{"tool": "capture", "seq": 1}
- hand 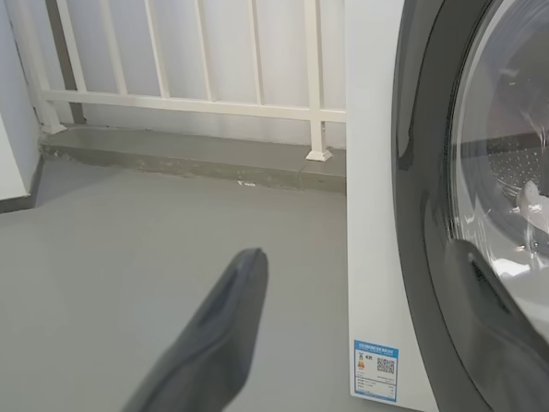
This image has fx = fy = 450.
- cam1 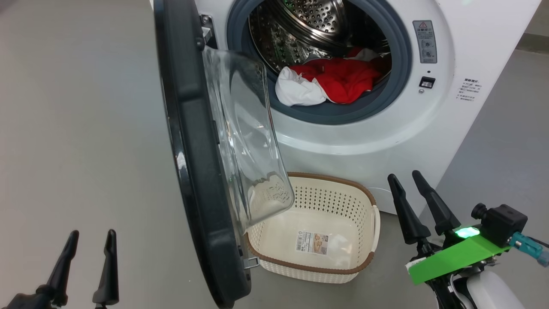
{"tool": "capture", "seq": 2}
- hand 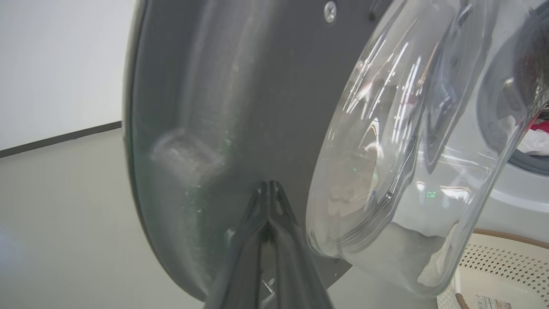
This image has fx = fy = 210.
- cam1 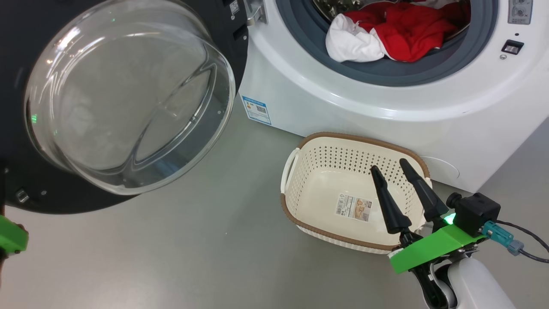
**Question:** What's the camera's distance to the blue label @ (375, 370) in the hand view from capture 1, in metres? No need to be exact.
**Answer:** The camera is 0.63 meters from the blue label @ (375, 370) in the hand view from capture 1.

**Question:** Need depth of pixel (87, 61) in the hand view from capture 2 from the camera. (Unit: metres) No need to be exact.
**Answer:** Estimated at 0.88 meters.

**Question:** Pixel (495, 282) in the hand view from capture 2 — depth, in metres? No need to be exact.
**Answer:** Roughly 0.45 meters.

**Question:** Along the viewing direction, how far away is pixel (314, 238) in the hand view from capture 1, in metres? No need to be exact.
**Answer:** About 1.09 meters from the camera.

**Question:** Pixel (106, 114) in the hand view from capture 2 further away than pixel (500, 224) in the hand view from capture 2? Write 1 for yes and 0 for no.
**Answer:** 1

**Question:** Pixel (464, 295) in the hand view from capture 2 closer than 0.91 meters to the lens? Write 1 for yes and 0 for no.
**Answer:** 1

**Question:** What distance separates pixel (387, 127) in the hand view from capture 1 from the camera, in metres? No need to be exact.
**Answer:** Depth: 0.46 meters.

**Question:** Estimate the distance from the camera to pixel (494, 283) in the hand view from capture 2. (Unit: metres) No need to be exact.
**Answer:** It's roughly 0.45 meters from the lens.

